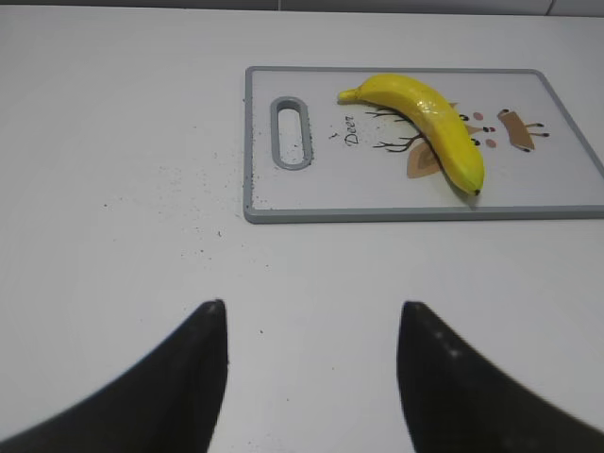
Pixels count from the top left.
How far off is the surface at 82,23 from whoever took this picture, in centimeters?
60.3 centimeters.

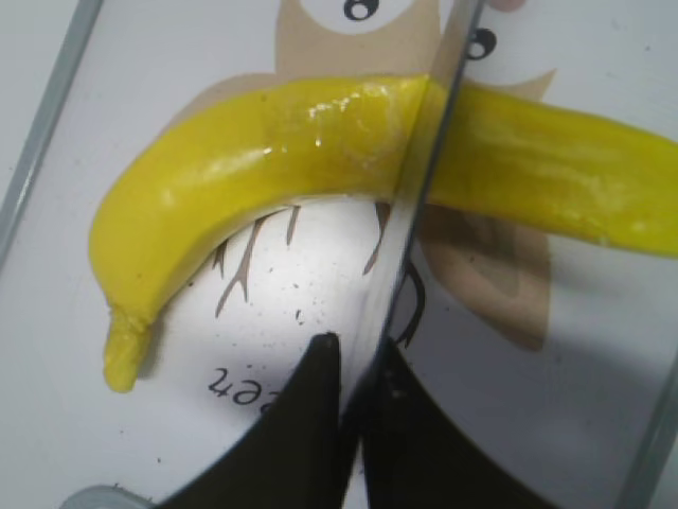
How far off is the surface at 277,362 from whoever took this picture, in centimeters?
14.8 centimeters.

